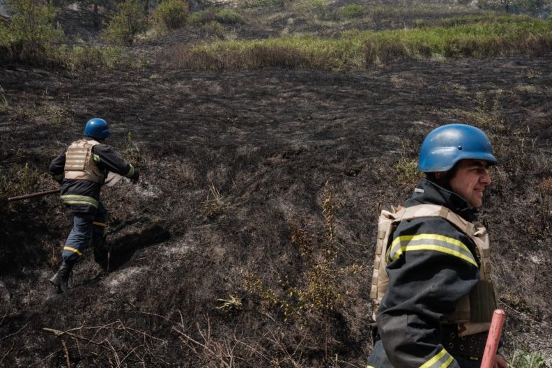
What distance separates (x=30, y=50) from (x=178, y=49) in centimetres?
464

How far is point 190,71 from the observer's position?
12.5 metres

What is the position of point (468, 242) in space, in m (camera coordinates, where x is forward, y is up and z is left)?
(1.63, -0.21, -0.70)

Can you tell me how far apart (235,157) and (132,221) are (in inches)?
66.5

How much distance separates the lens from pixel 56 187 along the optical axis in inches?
225

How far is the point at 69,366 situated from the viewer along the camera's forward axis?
375cm

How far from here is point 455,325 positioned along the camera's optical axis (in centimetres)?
162

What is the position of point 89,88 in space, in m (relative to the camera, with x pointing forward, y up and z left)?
(9.85, 1.96, 3.84)

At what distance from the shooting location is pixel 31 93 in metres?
9.02

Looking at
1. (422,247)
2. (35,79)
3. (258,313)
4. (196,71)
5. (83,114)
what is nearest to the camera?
(422,247)

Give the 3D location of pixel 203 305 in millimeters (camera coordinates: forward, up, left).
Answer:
(4321, -1143, 672)

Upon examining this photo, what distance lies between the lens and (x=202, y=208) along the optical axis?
571cm

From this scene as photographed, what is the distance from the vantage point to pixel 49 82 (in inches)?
394

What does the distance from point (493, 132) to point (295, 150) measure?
9.46ft

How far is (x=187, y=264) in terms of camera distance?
188 inches

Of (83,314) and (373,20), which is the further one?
(373,20)

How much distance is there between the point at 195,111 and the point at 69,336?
5520mm

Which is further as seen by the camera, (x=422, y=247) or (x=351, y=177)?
(x=351, y=177)

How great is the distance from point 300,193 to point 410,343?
165 inches

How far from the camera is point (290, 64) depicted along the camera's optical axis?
13.0 meters

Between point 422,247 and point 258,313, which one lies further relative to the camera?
point 258,313

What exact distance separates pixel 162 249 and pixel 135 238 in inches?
21.8

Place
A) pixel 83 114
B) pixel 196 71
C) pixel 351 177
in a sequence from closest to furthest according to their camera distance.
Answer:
pixel 351 177 → pixel 83 114 → pixel 196 71
